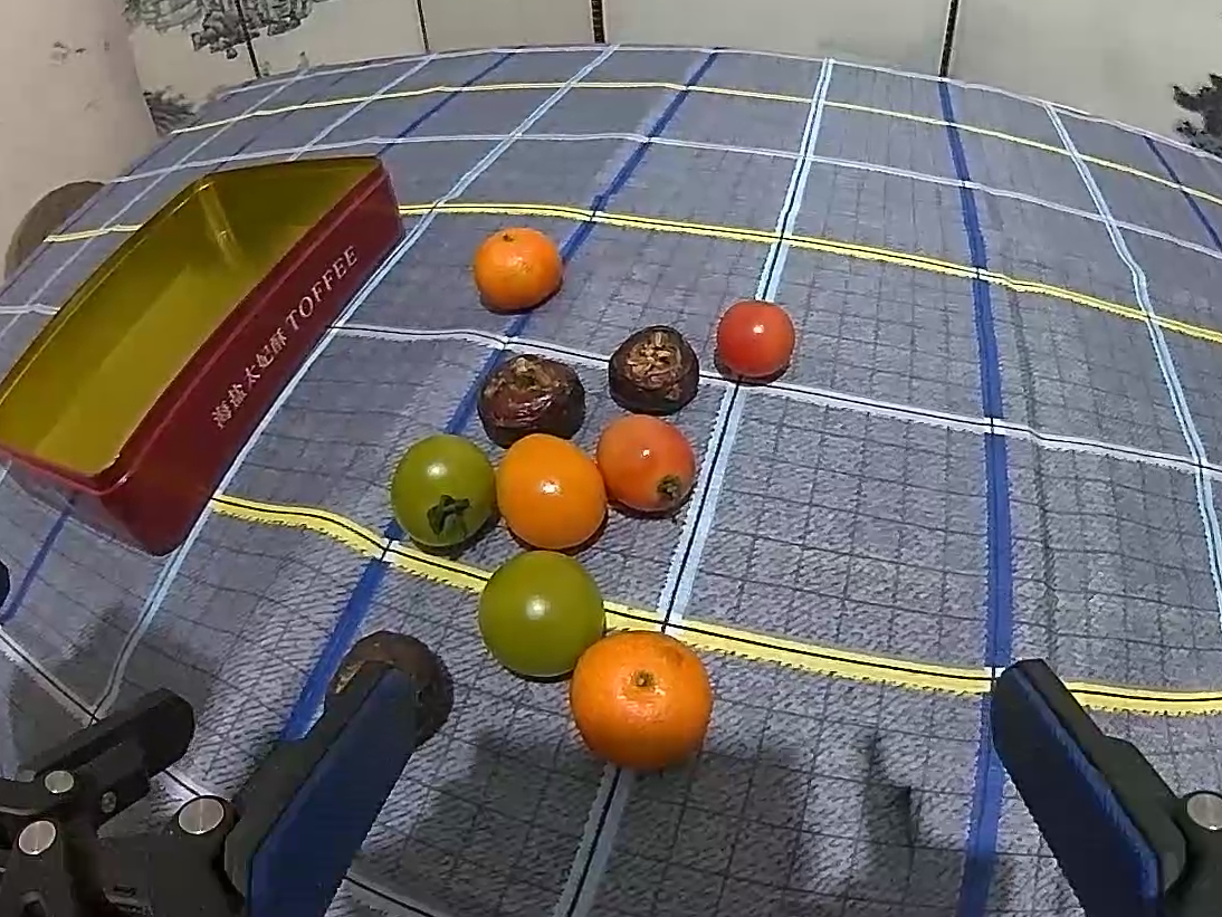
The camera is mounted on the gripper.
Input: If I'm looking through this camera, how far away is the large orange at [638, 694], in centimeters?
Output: 16.7 centimeters
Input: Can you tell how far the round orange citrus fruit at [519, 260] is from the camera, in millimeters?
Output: 289 millimeters
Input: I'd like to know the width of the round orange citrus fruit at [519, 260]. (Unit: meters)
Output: 0.041 meters
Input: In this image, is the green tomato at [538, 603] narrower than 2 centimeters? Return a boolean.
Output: false
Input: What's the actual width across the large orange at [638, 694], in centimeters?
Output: 3.7 centimeters
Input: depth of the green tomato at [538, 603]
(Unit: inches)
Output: 7.1 inches
